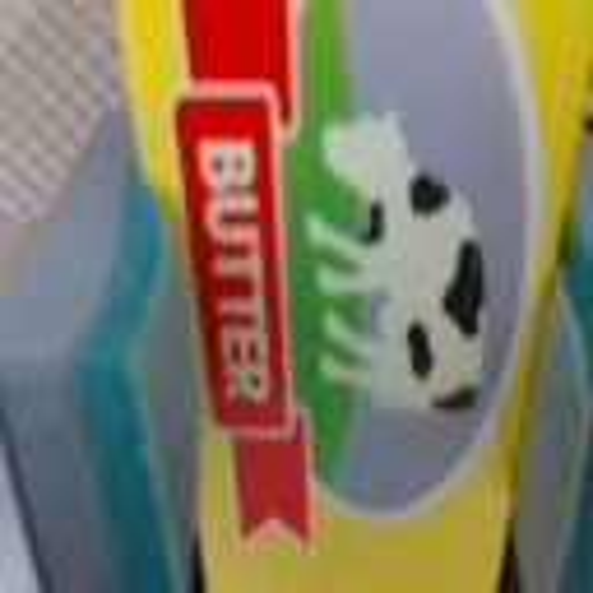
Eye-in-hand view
Is the spot at pixel (447, 386) less than 8 cm out from the lens? Yes or no? Answer: yes
How distant is the spot at pixel (187, 308) from the spot at pixel (298, 511)? Report lengths in cm. A rough figure will do. Just the number. Answer: 3
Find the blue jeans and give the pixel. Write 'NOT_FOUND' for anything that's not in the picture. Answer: NOT_FOUND
Is there a yellow butter packet in this image? Yes or no? Answer: yes
